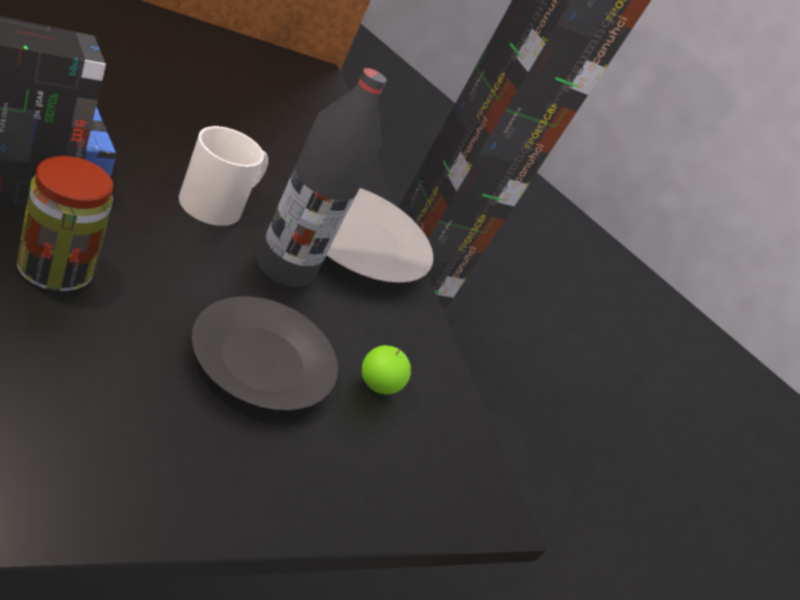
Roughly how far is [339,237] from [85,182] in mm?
451

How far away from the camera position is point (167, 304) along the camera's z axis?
88.0 cm

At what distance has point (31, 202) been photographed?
754 mm

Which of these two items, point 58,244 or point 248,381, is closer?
point 58,244

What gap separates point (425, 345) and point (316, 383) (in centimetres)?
22.4

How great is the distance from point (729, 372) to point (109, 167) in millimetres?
3188

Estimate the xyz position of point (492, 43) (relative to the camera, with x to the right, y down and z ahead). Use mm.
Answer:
(267, -739, 2084)

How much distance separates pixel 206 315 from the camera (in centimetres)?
86.9

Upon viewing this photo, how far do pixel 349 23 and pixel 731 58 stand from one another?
2570 mm

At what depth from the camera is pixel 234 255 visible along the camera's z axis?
100.5 cm

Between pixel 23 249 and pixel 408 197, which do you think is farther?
pixel 408 197

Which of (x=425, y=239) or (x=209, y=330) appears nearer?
(x=209, y=330)

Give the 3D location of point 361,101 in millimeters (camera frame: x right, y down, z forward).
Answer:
(-46, -238, 867)

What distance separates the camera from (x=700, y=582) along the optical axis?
7.496 feet

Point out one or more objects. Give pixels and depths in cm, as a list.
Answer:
- plate [381, 241]: 119.4 cm
- bottle [324, 184]: 90.8 cm

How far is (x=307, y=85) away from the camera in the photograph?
1520 mm

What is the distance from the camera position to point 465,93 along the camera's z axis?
217.3cm

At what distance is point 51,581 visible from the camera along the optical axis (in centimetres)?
61.7
